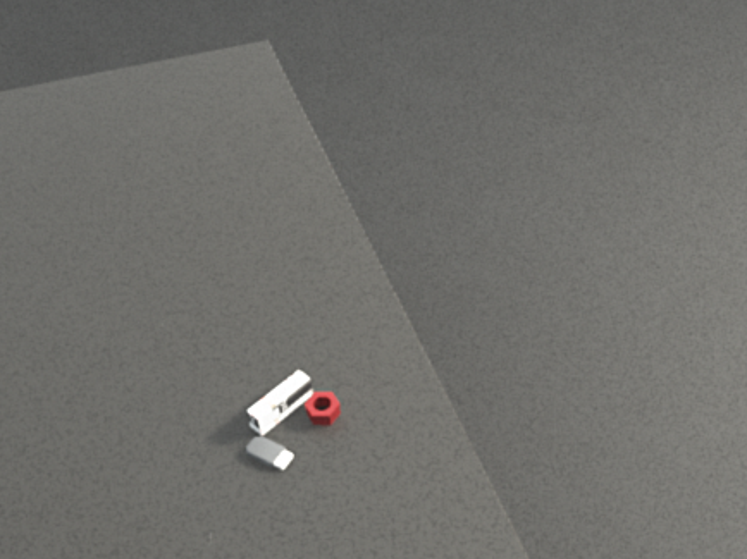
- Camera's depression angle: 43°
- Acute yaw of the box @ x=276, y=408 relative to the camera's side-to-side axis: 47°
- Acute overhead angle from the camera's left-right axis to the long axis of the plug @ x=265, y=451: 31°
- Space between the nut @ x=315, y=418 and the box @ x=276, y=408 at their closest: 0.4 inches
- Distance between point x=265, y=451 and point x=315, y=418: 2.5 inches
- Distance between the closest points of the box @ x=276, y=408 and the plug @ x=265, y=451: 0.2 inches
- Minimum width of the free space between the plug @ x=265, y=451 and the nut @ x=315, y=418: 1.7 inches
